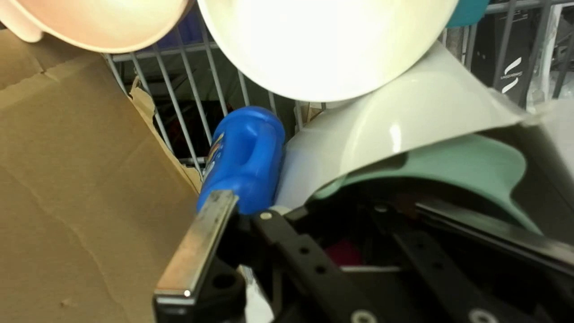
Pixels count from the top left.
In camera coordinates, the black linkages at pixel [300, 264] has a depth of 3.4 in.
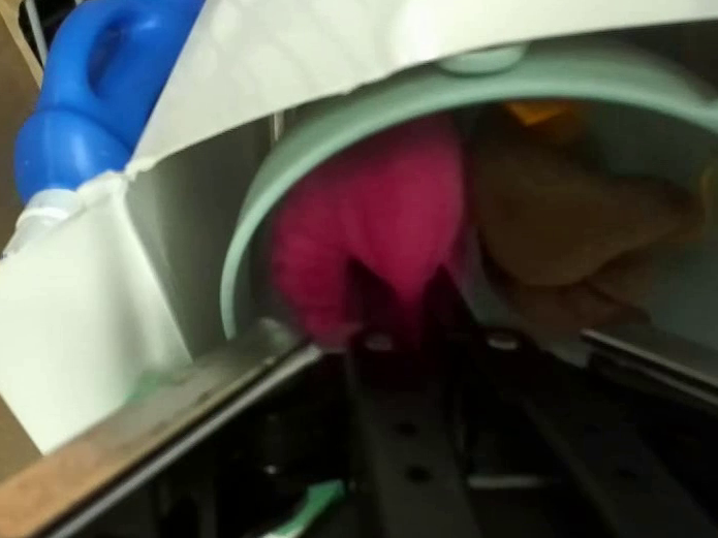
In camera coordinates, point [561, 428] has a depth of 3.9 in.
